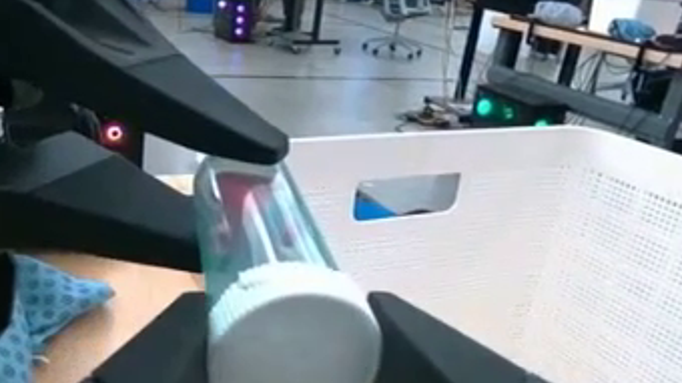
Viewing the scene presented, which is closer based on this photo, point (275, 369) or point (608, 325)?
point (275, 369)

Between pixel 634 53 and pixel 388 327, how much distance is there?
3270 mm

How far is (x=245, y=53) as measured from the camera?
5.45 meters

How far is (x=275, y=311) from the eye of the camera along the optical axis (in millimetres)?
90

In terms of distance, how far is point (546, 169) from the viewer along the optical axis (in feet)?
1.51

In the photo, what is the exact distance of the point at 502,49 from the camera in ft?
12.96

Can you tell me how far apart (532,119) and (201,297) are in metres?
3.60

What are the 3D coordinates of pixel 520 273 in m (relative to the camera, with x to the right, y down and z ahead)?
(0.123, 0.058, 0.482)

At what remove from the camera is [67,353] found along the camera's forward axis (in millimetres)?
478

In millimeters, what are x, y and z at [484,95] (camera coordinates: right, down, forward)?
(755, -518, 3711)

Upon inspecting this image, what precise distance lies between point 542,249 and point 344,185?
18.8 cm

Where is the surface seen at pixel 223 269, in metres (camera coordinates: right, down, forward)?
(-0.019, 0.012, 0.102)

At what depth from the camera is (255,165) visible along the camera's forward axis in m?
0.14

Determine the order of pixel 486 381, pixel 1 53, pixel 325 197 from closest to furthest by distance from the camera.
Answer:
pixel 486 381
pixel 1 53
pixel 325 197

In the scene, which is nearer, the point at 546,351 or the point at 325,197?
the point at 325,197

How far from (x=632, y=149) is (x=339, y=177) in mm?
203

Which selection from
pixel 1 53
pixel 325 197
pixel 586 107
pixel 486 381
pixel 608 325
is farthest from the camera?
pixel 586 107

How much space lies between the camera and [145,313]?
0.55 metres

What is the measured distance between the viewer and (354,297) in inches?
3.70

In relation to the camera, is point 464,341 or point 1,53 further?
point 1,53

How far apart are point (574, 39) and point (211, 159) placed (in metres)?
3.52

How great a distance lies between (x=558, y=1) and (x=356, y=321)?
4130 millimetres

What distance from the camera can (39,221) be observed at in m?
0.14
